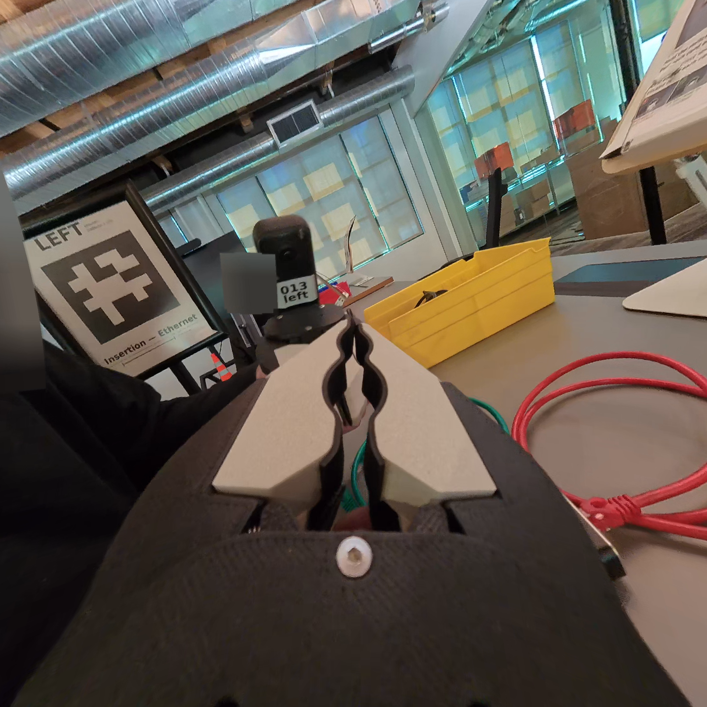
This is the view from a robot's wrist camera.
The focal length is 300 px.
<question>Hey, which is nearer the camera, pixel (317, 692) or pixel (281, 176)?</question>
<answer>pixel (317, 692)</answer>
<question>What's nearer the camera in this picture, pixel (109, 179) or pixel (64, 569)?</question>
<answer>pixel (64, 569)</answer>
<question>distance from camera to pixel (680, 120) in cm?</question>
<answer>27 centimetres</answer>
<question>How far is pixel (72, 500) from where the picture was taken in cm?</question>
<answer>24 centimetres</answer>
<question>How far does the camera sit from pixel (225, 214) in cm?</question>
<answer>470 centimetres</answer>
